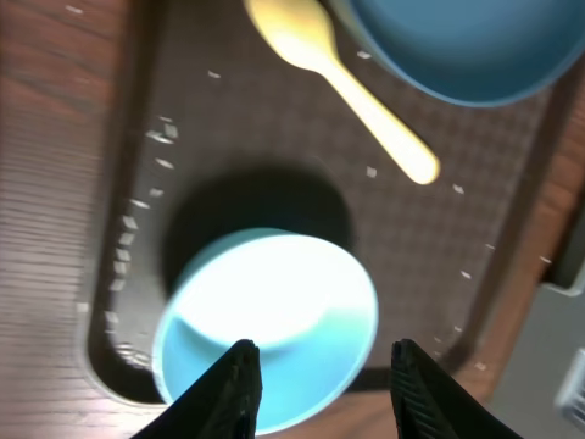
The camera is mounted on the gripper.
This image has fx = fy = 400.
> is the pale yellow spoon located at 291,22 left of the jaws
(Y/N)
Y.
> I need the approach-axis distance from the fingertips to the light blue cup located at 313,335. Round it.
13 centimeters.
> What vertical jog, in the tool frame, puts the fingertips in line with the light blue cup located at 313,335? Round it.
11 centimeters down.
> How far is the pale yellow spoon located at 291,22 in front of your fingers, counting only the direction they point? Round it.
16 centimeters.
